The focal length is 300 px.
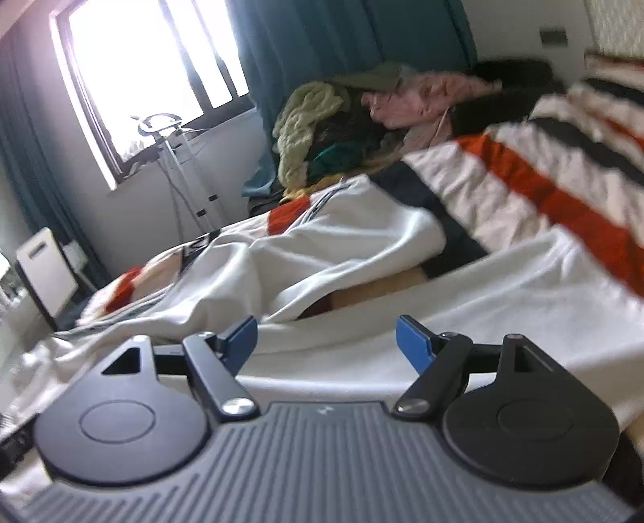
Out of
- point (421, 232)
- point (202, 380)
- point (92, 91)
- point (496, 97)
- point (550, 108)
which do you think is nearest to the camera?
point (202, 380)

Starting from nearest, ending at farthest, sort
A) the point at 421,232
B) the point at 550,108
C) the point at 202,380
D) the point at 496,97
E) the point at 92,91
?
the point at 202,380
the point at 421,232
the point at 550,108
the point at 496,97
the point at 92,91

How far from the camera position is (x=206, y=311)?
1.097ft

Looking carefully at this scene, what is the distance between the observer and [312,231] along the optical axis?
420mm

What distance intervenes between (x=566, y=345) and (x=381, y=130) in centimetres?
111.3

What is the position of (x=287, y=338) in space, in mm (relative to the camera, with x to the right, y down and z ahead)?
(-42, 95, 303)

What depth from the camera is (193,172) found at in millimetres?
1505

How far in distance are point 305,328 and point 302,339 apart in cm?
1.3

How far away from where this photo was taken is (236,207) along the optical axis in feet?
5.51

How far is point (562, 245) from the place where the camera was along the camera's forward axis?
27.3 centimetres

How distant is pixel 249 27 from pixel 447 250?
1.62 metres

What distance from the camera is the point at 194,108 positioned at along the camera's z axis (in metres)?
1.57

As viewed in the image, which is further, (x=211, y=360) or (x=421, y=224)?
(x=421, y=224)

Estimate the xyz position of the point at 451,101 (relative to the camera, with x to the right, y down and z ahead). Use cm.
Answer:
(48.5, -57.5, 101.9)

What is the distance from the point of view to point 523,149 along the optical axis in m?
0.45

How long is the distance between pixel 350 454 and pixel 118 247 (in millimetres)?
2170

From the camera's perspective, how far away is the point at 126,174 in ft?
5.24

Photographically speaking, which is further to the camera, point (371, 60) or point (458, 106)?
point (371, 60)

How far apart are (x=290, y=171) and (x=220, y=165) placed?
0.60 metres

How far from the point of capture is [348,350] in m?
0.28

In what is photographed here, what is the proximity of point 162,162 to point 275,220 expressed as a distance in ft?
4.01

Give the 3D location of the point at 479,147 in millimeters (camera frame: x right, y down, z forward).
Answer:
(288, -190, 500)

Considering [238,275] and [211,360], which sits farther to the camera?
[238,275]
